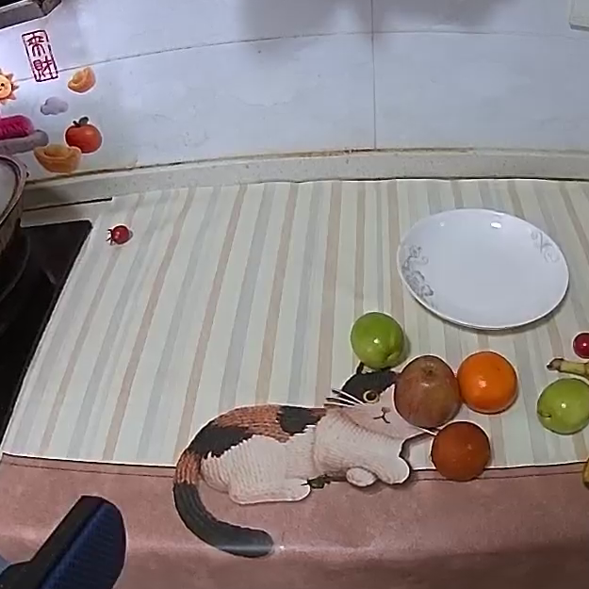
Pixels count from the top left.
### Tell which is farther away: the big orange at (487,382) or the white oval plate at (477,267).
The white oval plate

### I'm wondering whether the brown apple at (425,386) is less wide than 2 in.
No

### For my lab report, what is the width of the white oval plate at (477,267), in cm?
About 20.4 cm

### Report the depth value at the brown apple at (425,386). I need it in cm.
About 52.5 cm

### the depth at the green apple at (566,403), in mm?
About 517 mm

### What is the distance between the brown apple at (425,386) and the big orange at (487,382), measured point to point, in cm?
About 6.4 cm

